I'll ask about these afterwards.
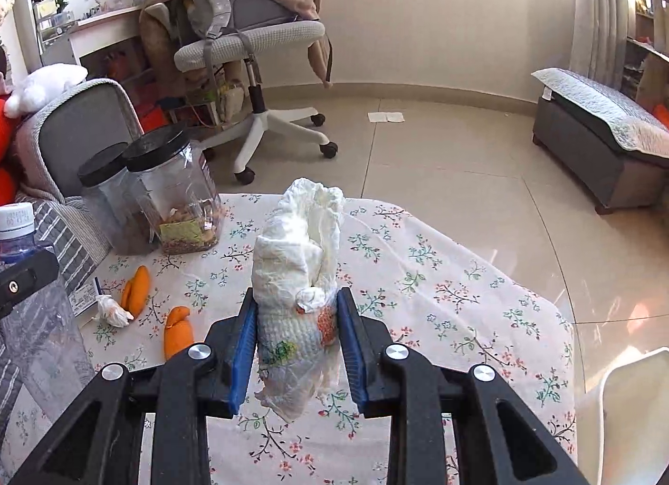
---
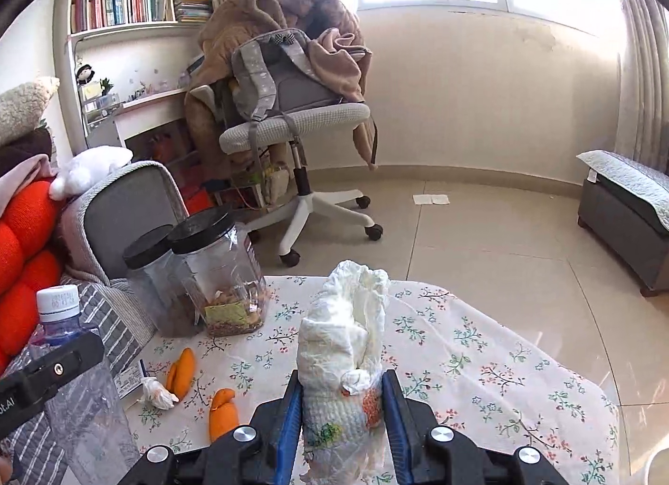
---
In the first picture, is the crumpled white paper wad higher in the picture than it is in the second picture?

Yes

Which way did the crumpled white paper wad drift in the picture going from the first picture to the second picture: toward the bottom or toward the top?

Toward the bottom

